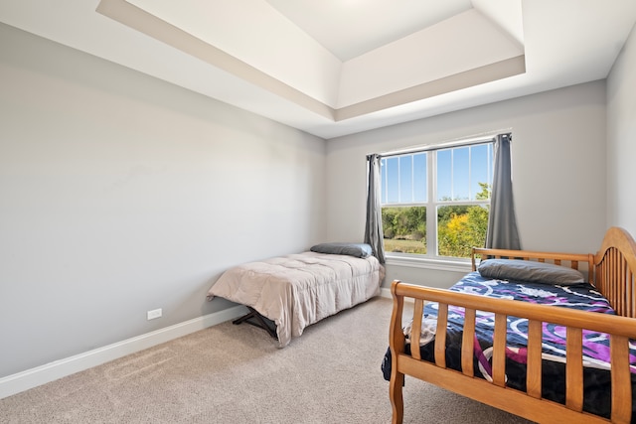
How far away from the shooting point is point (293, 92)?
306 cm

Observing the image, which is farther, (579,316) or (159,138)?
(159,138)

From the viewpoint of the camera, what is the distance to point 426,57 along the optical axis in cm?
281

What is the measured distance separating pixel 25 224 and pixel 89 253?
0.42 m

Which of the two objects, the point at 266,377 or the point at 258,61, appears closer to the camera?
the point at 266,377

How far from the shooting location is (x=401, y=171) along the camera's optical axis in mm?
3980

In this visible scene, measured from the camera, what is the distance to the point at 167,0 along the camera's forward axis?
1940 millimetres

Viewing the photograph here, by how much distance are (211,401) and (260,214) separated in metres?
2.09

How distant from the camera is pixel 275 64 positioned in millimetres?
2742

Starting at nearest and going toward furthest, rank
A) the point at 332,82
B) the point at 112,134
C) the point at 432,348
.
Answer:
the point at 432,348 → the point at 112,134 → the point at 332,82

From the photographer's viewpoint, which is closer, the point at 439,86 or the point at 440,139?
the point at 439,86

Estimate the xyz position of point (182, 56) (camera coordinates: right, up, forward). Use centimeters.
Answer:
(-105, 121, 220)

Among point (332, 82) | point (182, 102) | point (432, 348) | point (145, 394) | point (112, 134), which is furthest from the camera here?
point (332, 82)

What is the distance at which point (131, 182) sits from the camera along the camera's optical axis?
2420 mm

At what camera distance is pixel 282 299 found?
2475 mm

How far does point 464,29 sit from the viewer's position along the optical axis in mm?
2525

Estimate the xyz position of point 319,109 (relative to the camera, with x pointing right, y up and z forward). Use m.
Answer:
(0.02, 1.23, 3.40)

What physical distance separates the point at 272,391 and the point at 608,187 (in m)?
3.22

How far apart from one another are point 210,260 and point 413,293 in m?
2.23

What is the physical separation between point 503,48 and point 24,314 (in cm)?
422

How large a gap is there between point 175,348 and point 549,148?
157 inches

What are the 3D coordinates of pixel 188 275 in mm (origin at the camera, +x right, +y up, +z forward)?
(-1280, -628, 2799)

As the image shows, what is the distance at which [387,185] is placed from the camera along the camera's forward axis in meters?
4.12
